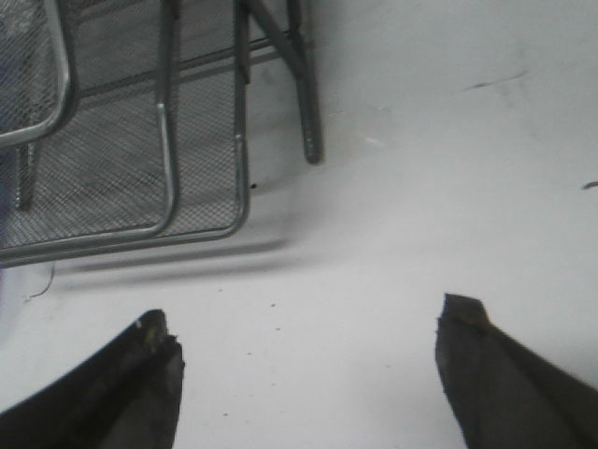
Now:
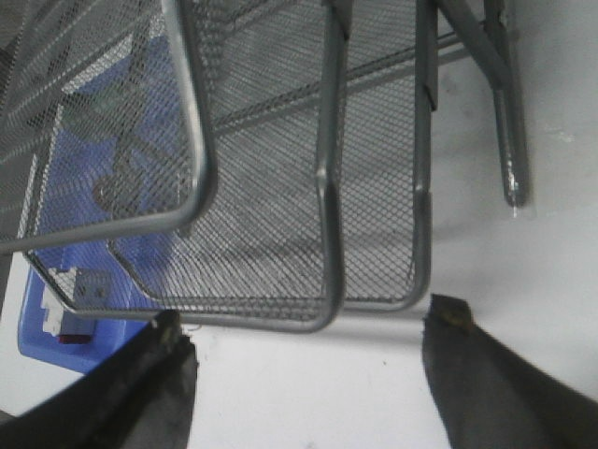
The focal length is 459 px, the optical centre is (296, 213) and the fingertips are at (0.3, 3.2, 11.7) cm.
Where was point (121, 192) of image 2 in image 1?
out of view
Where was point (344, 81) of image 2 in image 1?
[176, 57]
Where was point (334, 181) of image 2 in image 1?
[169, 111]
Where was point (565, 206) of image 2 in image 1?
[344, 162]
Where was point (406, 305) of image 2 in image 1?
[234, 229]
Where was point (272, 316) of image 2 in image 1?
[121, 229]
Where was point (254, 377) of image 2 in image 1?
[102, 325]
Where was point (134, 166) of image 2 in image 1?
out of view
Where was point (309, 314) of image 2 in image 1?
[153, 223]
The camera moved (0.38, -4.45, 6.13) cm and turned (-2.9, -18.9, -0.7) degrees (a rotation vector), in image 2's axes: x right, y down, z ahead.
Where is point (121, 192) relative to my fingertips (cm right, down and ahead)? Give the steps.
In image 1: out of view, so can't triangulate
Depth by eye ~ 16.4 cm
Right of the camera = (x - centre x) * depth / focal length = (121 - 296) * 16.4 / 459 = -6.3 cm
Down from the camera = (y - centre y) * depth / focal length = (192 - 213) * 16.4 / 459 = -0.8 cm
Offset = (right, down, depth) - fingertips = (-6.3, -0.8, 16.4) - (0.3, 3.2, 11.7) = (-6.6, -4.0, 4.7) cm
Between the fingers? no
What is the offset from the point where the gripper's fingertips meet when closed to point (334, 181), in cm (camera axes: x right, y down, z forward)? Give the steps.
In image 1: (169, 111)
Lens distortion: small
With the camera's turn undone = (169, 111) rotated by (2.9, 18.9, 0.7) degrees = (324, 89)
Disparity in y = 89 - 181 = -92 px
Pixels from centre = 89 - 213 = -124 px
Depth = (focal length * move down - pixels from centre * move ahead) / disparity = (459 * (-4.45) - (-124) * 6.13) / (-92) = (-2042.55 - (-760.12)) / (-92) = -1282.43 / (-92) = 13.9 cm
Right of the camera = (x - centre x) * depth / focal length = (334 - 296) * 13.9 / 459 = 1.2 cm
Down from the camera = (y - centre y) * depth / focal length = (181 - 213) * 13.9 / 459 = -1.0 cm
Offset = (right, down, depth) - fingertips = (1.2, -1.0, 13.9) - (0.3, 3.2, 11.7) = (0.9, -4.2, 2.2) cm
Between the fingers? no
